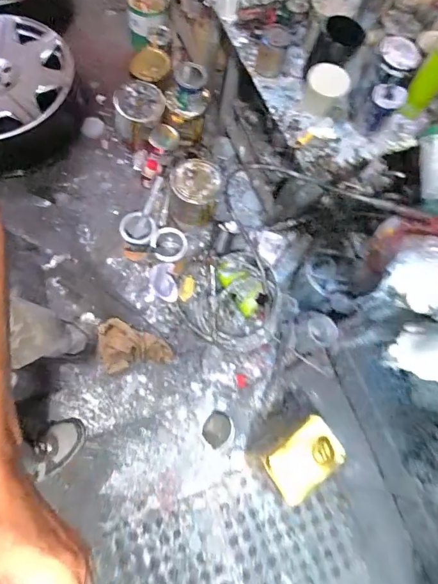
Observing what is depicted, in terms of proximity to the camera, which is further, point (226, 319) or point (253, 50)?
point (226, 319)

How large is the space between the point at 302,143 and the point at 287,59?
262 millimetres

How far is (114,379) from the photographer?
131.9cm

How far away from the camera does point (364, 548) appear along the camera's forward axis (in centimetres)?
130.9

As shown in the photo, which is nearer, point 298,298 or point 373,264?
point 373,264

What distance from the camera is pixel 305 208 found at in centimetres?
132.2

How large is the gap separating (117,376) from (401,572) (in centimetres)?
87.7

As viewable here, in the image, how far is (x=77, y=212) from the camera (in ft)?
4.713

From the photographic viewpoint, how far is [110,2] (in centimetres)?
178.4

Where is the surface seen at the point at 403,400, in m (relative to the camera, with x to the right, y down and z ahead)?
(0.407, 0.220, 1.039)

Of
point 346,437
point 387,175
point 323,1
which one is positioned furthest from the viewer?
point 346,437

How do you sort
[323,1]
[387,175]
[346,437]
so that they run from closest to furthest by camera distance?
[323,1] → [387,175] → [346,437]

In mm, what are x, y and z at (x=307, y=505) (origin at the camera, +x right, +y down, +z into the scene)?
(233, 548, 1324)

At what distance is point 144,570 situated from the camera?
1.236 metres

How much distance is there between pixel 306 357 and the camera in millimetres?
1381

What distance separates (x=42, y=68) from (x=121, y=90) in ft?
0.947

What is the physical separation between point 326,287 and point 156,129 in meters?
0.789

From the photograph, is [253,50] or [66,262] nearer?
[253,50]

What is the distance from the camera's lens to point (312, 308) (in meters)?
1.396

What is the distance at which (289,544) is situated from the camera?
1295 millimetres

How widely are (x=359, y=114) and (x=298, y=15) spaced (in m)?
0.311

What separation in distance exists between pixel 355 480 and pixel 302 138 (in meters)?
0.951

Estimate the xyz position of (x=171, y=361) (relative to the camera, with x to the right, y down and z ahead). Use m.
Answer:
(-0.150, 0.191, 1.347)
